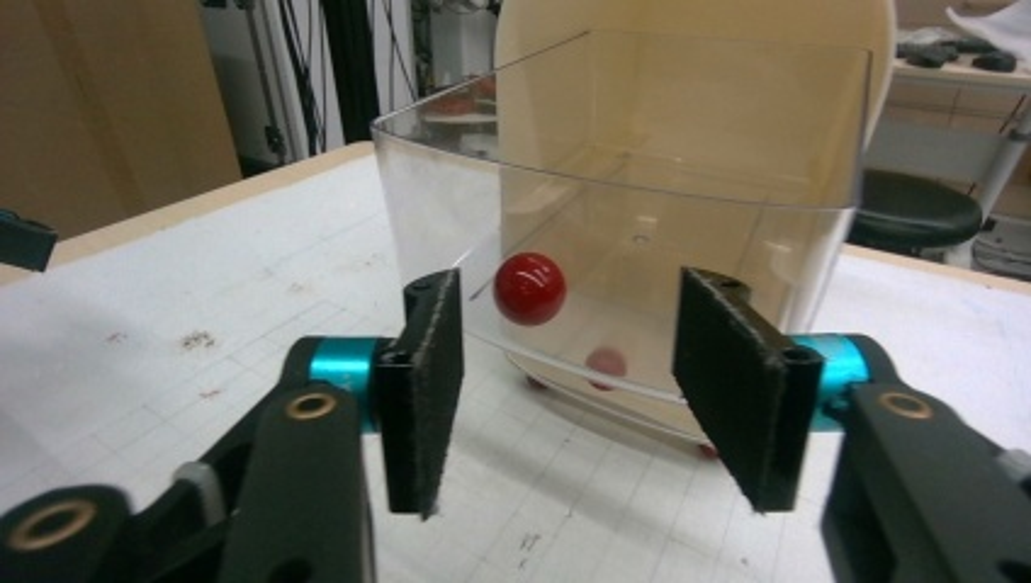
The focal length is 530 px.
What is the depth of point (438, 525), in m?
0.213
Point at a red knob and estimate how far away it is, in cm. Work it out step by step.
Location: (528, 290)
Opposite edges: (530, 253), (530, 324)
Size in pixels = 324 - 253 = 71 px
Real size ≈ 1.6 cm
Distance from the camera = focal length * real size / size in pixels = 530 * 1.6 / 71 = 11.9 cm
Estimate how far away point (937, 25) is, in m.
1.242
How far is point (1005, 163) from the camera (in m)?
1.485
